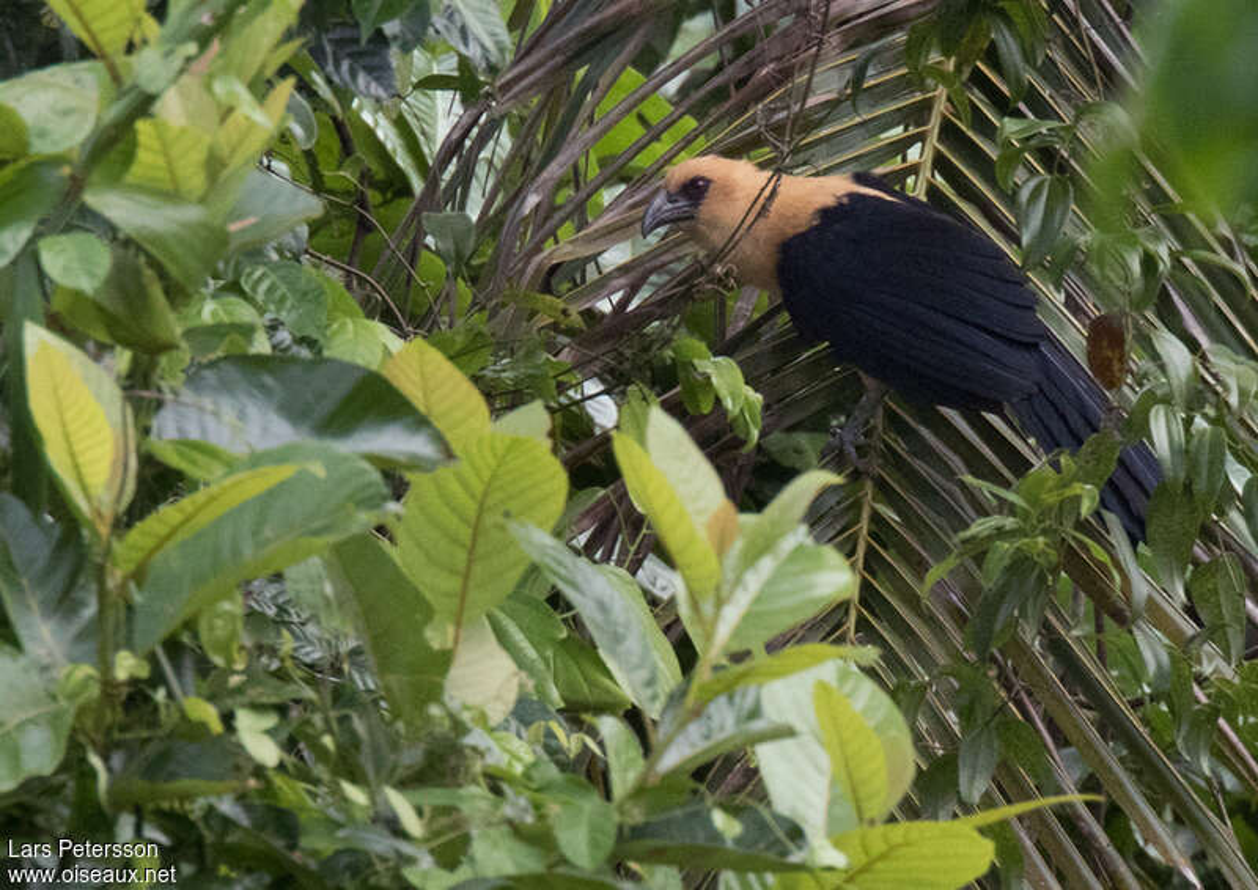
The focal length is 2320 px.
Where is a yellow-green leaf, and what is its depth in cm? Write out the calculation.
Pixel: (80, 426)
Opposite edges: (35, 324), (112, 522)
Size in pixels = √((112 − 35)² + (522 − 324)²) = 212 px
Real size ≈ 13.9 cm
Distance from the camera = focal length × real size / size in pixels = 2320 × 13.9 / 212 = 152.1 cm
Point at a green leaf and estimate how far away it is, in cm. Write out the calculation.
Pixel: (301, 409)
Opposite edges: (165, 406), (439, 434)
Size in pixels = √((439 − 165)² + (434 − 406)²) = 275 px
Real size ≈ 19.1 cm
Distance from the camera = focal length × real size / size in pixels = 2320 × 19.1 / 275 = 161.1 cm
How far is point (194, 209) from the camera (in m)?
1.551
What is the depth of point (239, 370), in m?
1.627
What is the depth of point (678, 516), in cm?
153.2
